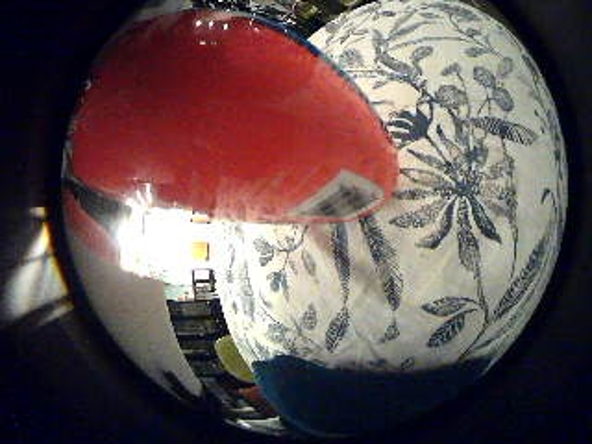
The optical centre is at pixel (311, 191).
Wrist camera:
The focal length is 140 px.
(1) Give me the depth of point (256,291).
(A) 11.5 centimetres (B) 16.4 centimetres (C) 23.3 centimetres
Solution: (B)
(2) Calculate the distance from point (228,276) to point (248,235).
(A) 16.7 centimetres (B) 31.7 centimetres
Solution: (A)
(3) What's the depth to point (394,211)?
(A) 4.3 centimetres (B) 7.4 centimetres
Solution: (B)
